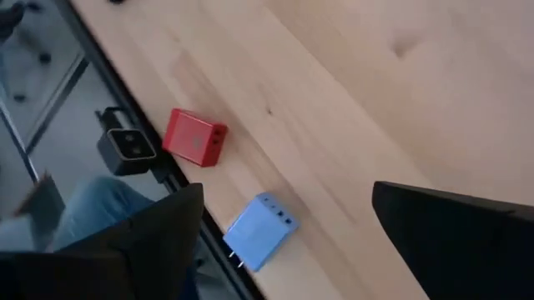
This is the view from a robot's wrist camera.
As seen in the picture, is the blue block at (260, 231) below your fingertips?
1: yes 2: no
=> 1
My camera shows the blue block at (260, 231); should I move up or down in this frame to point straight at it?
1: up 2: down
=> 2
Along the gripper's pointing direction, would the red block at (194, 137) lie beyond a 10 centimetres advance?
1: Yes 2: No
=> 1
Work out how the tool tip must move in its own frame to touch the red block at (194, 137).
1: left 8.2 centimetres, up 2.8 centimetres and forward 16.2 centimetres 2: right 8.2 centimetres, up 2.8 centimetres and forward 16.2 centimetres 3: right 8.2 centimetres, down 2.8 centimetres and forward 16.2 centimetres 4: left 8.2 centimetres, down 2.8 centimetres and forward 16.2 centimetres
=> 4
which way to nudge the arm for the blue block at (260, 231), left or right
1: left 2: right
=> 1
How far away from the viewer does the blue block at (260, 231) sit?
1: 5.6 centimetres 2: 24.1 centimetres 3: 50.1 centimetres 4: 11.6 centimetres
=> 2
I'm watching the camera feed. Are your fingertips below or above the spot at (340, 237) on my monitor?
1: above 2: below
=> 1
